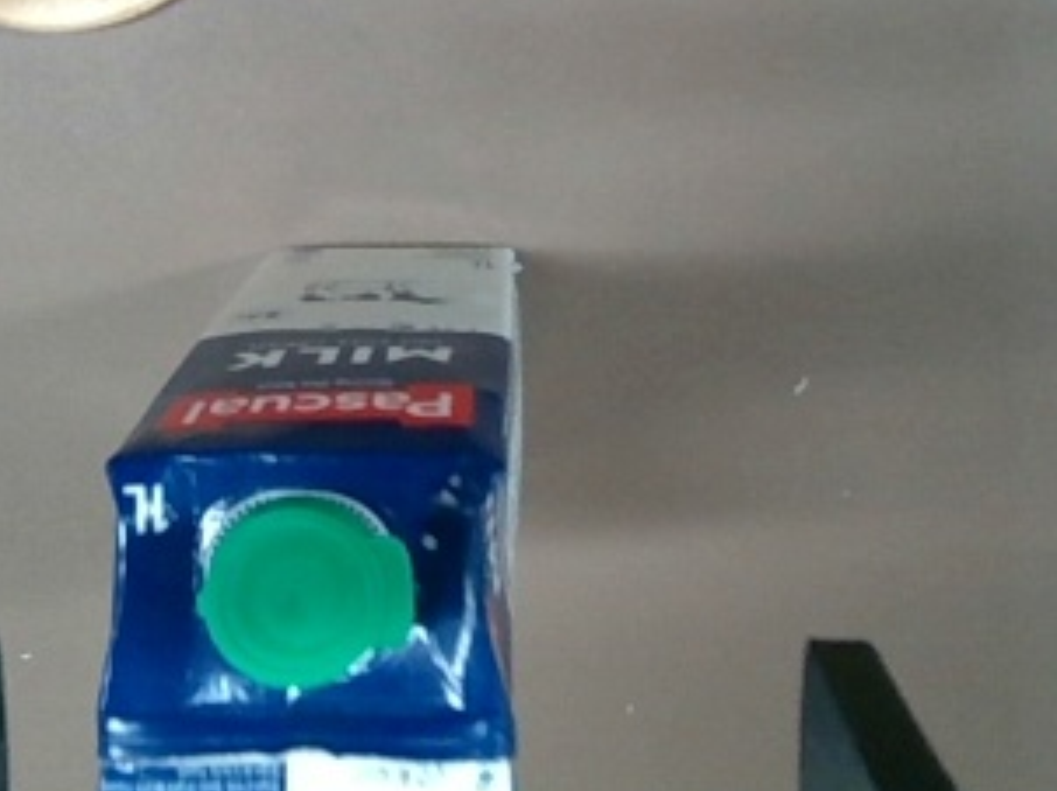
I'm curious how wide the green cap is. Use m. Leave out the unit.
0.035
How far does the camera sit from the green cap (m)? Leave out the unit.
0.224
